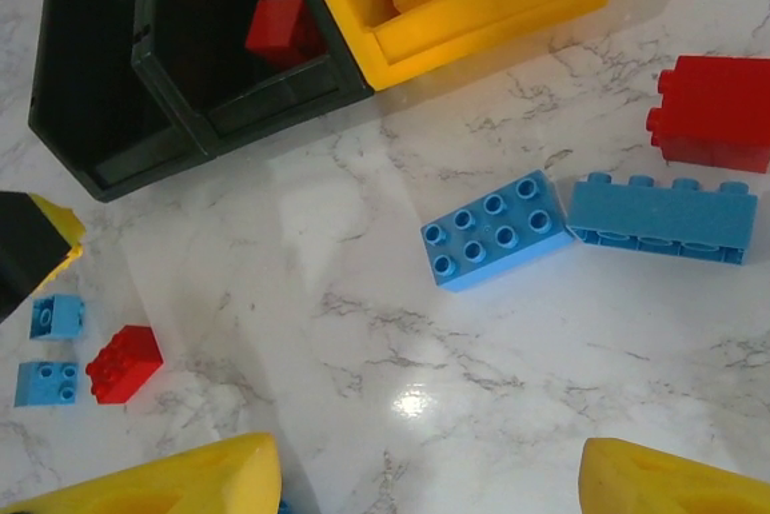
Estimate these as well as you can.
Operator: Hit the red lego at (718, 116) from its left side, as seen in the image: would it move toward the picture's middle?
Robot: no
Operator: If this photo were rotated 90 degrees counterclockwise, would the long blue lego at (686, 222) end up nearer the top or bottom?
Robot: top
